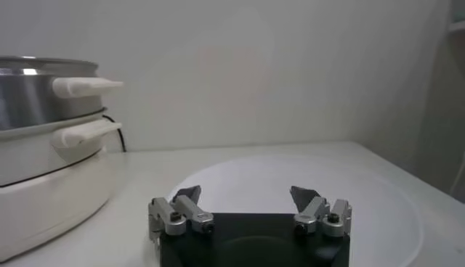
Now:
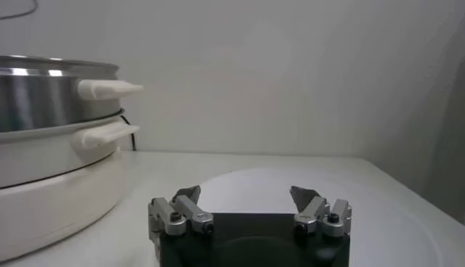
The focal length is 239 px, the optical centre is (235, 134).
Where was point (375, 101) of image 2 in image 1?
[359, 84]
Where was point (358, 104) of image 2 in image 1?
[343, 88]
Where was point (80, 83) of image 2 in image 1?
[54, 80]
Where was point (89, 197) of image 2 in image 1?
[76, 196]
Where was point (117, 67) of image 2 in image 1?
[96, 65]
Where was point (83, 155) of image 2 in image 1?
[65, 154]
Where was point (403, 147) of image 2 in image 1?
[390, 127]
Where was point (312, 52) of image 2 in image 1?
[293, 39]
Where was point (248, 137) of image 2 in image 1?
[237, 129]
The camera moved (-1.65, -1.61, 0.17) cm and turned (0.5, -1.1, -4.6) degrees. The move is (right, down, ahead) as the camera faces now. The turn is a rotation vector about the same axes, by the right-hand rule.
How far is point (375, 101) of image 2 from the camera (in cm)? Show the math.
In image 1: (359, 84)
Lens distortion: small
Without the rotation = (359, 84) rotated by (-0.5, 1.1, 4.6) degrees = (368, 96)
Shift in x = 368 − 375 = -7 px, too small to triangulate
Estimated depth ≈ 62.5 cm
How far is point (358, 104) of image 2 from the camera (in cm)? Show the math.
In image 1: (343, 88)
Lens distortion: small
Without the rotation = (343, 88) rotated by (-0.5, 1.1, 4.6) degrees = (352, 99)
Shift in x = 352 − 358 = -6 px, too small to triangulate
Estimated depth ≈ 62.8 cm
